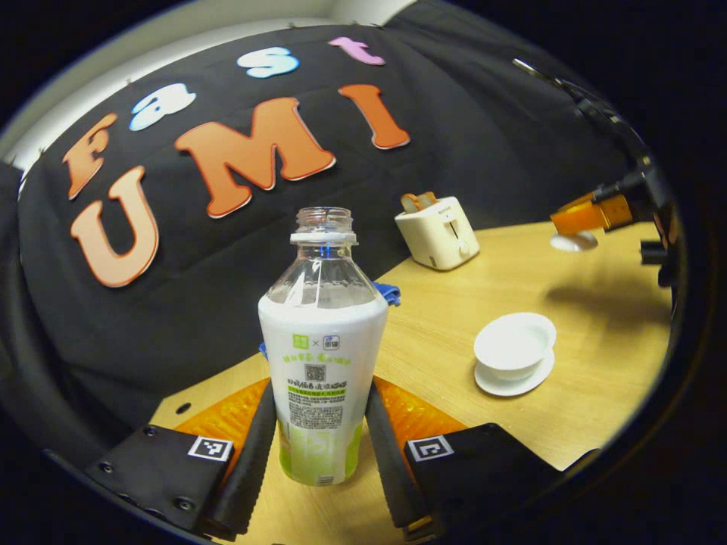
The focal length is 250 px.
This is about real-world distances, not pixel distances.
Q1. What distance is there between the point at (332, 134) and the point at (416, 147)? A rough figure will do.
A1. about 33 cm

Q2. How far from the camera would you say the point at (416, 147) is? A rough figure will do.
A2. about 78 cm

Q3. Can you tell how far the point at (332, 134) is from the camera? A rough figure will do.
A3. about 63 cm

Q4. camera to the point at (140, 250) distance pls
A rough figure will do.
A4. about 45 cm

Q5. Can you tell how far the point at (143, 411) is from the camera? A rough figure will do.
A5. about 43 cm

Q6. What is the true 3D distance from the point at (143, 411) to the point at (201, 305)? A rough figure will do.
A6. about 55 cm

Q7. The point at (229, 167) to the point at (140, 250), how far? A rough figure will do.
A7. about 36 cm

